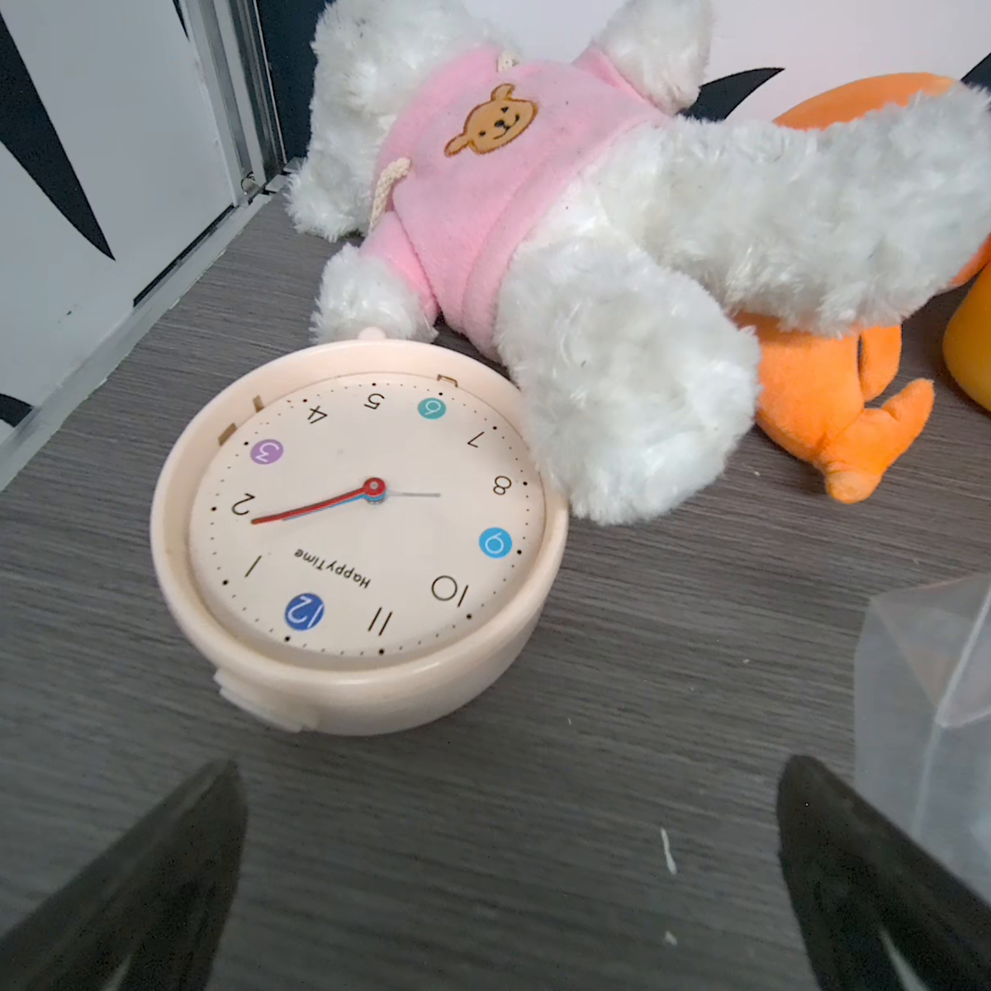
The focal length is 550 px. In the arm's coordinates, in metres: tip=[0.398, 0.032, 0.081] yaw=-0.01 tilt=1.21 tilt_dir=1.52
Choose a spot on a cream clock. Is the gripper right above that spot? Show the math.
Cream clock: at (363, 533)
Where the gripper would land: (476, 862)
Gap right in the image ≈ -0.037 m
Gap up in the image ≈ 0.071 m
Image right, in the arm's axes = (cos(yaw), sin(yaw)) = (cos(-0.01), sin(-0.01)) = (1.000, -0.010)
Image up, in the arm's axes = (-sin(yaw), cos(yaw)) = (0.010, 1.000)
Move = gap right × image right + gap up × image up = -0.037 × (1.000, -0.010) + 0.071 × (0.010, 1.000) = (-0.036, 0.071) m
Goal = tip + move = (0.398, 0.032) + (-0.036, 0.071) = (0.362, 0.103) m
Length of the move = √((-0.036)² + 0.071²) = 0.080 m
Lined up (within 0.02 m)? 0.080 ≥ 0.02, so no
